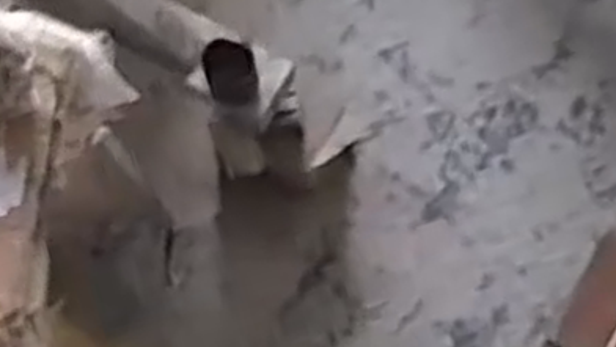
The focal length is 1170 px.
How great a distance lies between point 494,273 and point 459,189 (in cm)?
11.7

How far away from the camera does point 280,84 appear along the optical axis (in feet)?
4.359

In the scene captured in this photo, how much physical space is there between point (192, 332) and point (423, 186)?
0.354m

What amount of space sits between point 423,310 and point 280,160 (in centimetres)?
26.2

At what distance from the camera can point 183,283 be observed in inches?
60.06

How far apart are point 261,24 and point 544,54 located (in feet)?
1.234

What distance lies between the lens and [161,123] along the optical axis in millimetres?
1444

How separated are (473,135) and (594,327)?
0.453m

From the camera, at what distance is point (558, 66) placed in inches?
61.23

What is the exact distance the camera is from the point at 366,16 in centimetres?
159.8

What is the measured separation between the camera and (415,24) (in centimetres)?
159.3

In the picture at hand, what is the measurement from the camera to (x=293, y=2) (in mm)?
1584

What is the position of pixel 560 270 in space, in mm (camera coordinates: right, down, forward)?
(315, 122, 1469)

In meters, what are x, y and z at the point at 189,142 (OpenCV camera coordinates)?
(-0.149, -0.039, 1.460)

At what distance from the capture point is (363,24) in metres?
1.595

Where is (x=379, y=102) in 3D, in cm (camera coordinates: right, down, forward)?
(9.5, -9.4, 156.3)

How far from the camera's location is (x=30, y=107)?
3.041 feet

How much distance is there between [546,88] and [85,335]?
0.677 m
